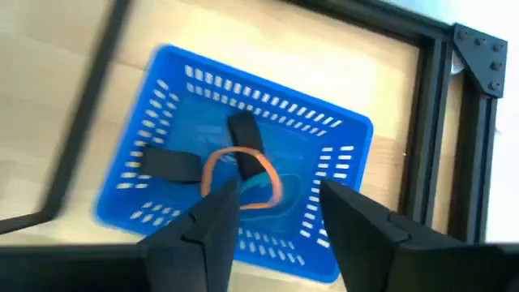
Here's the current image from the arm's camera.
Q: my fingertips and the blue basket at column 183, row 130, less than 0.09m apart? Answer yes or no.
A: No.
